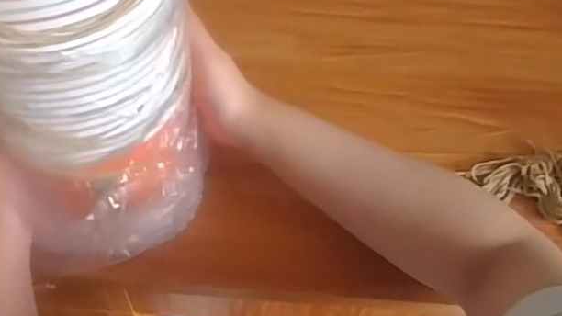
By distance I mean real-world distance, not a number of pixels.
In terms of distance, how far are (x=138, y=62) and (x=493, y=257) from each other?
0.284 m

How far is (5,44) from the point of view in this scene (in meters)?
0.319

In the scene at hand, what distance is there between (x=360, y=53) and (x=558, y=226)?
0.289m

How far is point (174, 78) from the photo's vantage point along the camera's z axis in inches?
16.49

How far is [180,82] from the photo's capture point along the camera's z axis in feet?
1.406

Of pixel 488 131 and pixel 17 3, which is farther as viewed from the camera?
pixel 488 131

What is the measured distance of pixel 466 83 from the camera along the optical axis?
655 millimetres

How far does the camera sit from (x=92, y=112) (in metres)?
0.374

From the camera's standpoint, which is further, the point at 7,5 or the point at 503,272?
the point at 503,272

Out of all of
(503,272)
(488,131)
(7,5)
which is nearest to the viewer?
(7,5)

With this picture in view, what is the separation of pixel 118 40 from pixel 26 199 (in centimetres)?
17.1

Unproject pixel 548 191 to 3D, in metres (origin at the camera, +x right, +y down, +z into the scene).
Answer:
(0.255, 0.034, 0.575)

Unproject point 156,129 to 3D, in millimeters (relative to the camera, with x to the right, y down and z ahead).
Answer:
(-92, -21, 429)

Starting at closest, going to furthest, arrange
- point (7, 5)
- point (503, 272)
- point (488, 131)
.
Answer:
point (7, 5), point (503, 272), point (488, 131)

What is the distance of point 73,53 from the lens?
0.331 m

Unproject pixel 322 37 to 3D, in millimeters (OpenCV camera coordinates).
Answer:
(48, -140, 706)

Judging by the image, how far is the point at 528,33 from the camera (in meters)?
0.716

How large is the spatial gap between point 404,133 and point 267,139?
0.208m

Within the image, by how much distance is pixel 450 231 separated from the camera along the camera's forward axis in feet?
1.458

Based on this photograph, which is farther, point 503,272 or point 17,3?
point 503,272

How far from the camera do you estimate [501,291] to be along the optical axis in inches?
16.74

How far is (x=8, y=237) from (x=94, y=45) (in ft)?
0.588
